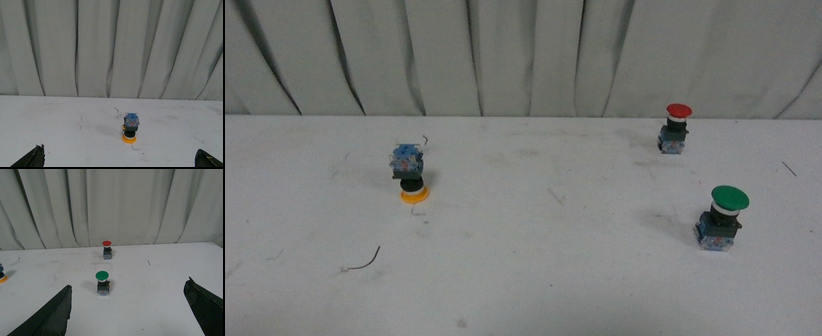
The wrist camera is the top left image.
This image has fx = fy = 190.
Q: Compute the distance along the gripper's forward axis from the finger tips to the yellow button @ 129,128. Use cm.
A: about 30.1 cm
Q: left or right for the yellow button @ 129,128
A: right
